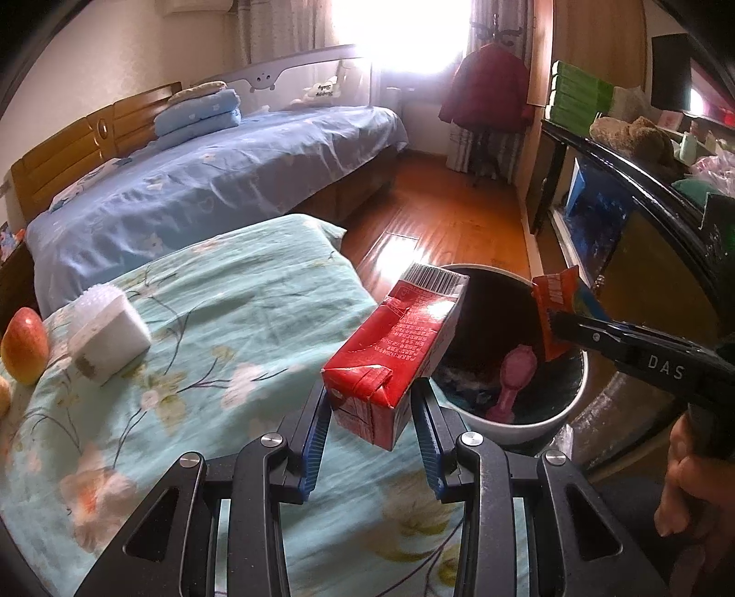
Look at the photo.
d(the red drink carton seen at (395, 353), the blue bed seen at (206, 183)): 58.7 cm
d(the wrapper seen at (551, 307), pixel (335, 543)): 19.0 cm
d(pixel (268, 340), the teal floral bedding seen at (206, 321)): 6.8 cm
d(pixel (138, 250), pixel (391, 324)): 49.0 cm
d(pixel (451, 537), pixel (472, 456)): 9.0 cm
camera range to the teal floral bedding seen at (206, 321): 21.7 cm
